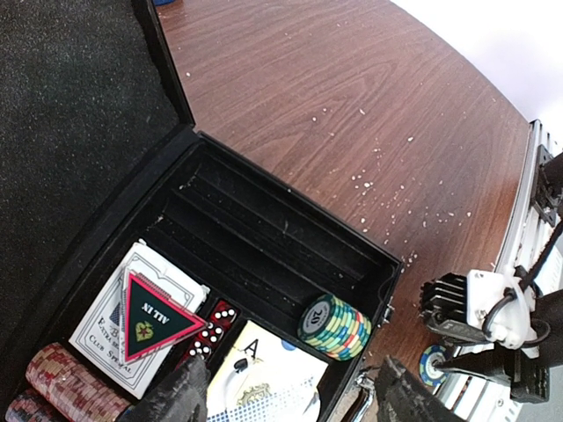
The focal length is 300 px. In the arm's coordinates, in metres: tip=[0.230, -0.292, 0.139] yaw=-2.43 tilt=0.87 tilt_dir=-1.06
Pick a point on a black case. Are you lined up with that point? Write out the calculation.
Black case: at (249, 237)
Going straight down, the gripper lands at: (257, 359)
Error right in the image ≈ -0.007 m
Error up in the image ≈ 0.093 m
Image right, in the arm's axes = (cos(yaw), sin(yaw)) = (cos(-2.43), sin(-2.43)) = (-0.757, -0.653)
Image up, in the arm's axes = (-sin(yaw), cos(yaw)) = (0.653, -0.757)
Move = error right × image right + error up × image up = -0.007 × (-0.757, -0.653) + 0.093 × (0.653, -0.757) = (0.066, -0.066) m
New position = tip + move = (0.230, -0.292) + (0.066, -0.066) = (0.296, -0.358) m
Length of the move = √(0.066² + (-0.066)²) = 0.093 m
Lined up (within 0.02 m)? 0.093 ≥ 0.02, so no
